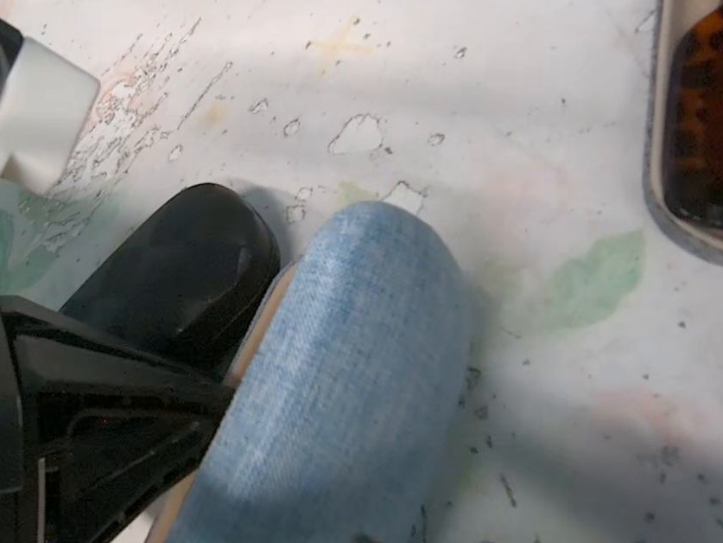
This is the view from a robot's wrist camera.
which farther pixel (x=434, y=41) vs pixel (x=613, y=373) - pixel (x=434, y=41)
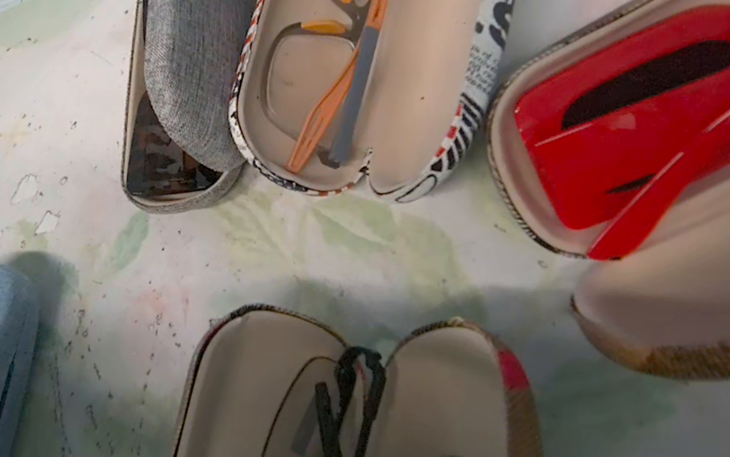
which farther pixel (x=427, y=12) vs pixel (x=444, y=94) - pixel (x=427, y=12)
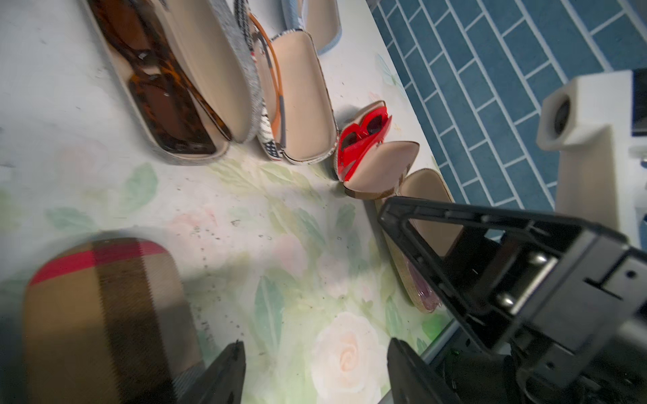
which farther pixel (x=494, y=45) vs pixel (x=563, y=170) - pixel (x=494, y=45)
